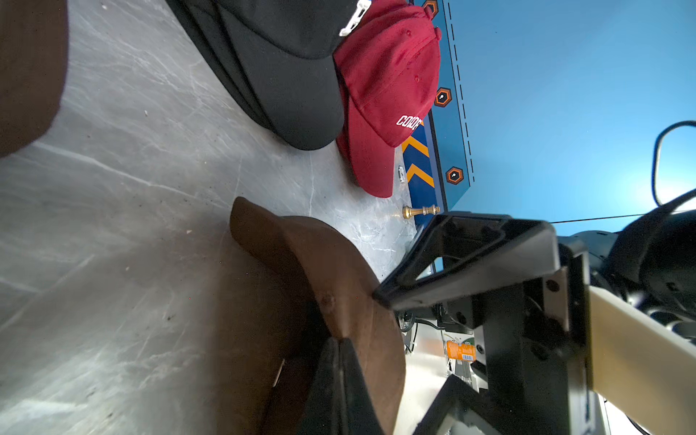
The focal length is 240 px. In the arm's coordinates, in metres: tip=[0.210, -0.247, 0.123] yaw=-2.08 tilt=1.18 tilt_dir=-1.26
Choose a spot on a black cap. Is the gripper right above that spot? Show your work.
Black cap: pixel (279, 56)
Spot straight below the gripper: (186, 328)
Offset right in the image ≈ 0.017 m
Offset up in the image ≈ 0.188 m
Image right, in the arm's axes = (cos(yaw), sin(yaw)) = (cos(-2.08), sin(-2.08)) = (-0.487, -0.873)
Image up, in the arm's axes = (-sin(yaw), cos(yaw)) = (0.873, -0.487)
Move = offset right × image right + offset up × image up = 0.017 × (-0.487, -0.873) + 0.188 × (0.873, -0.487) = (0.156, -0.106) m
Goal = tip + move = (0.210, -0.247) + (0.156, -0.106) = (0.366, -0.353) m
Length of the move = √(0.156² + (-0.106)²) = 0.189 m
Lined up (within 0.02 m)? 0.189 ≥ 0.02, so no
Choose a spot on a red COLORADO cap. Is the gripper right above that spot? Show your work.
Red COLORADO cap: pixel (388, 74)
Spot straight below the gripper: (186, 328)
Offset right in the image ≈ 0.143 m
Offset up in the image ≈ 0.252 m
Image right, in the arm's axes = (cos(yaw), sin(yaw)) = (cos(-2.08), sin(-2.08)) = (-0.487, -0.873)
Image up, in the arm's axes = (-sin(yaw), cos(yaw)) = (0.873, -0.487)
Move = offset right × image right + offset up × image up = 0.143 × (-0.487, -0.873) + 0.252 × (0.873, -0.487) = (0.150, -0.248) m
Goal = tip + move = (0.210, -0.247) + (0.150, -0.248) = (0.360, -0.495) m
Length of the move = √(0.150² + (-0.248)²) = 0.290 m
Lined up (within 0.02 m)? 0.290 ≥ 0.02, so no
